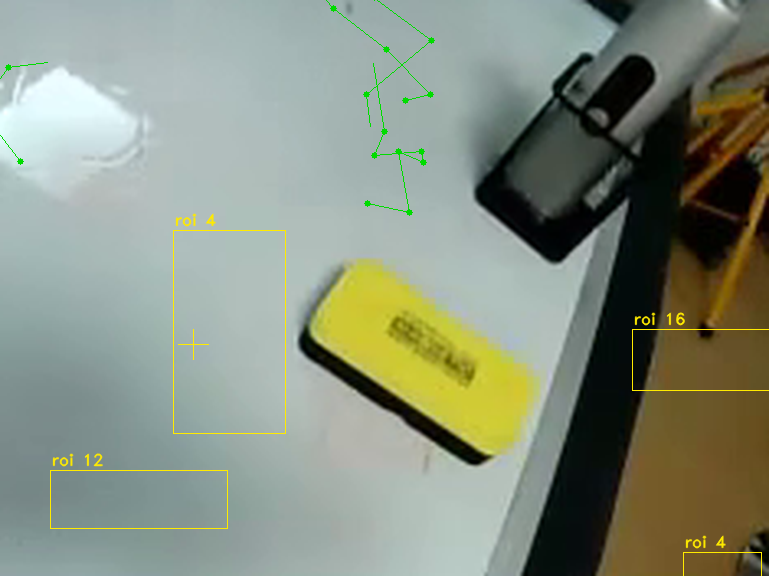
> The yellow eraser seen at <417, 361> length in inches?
5 inches.
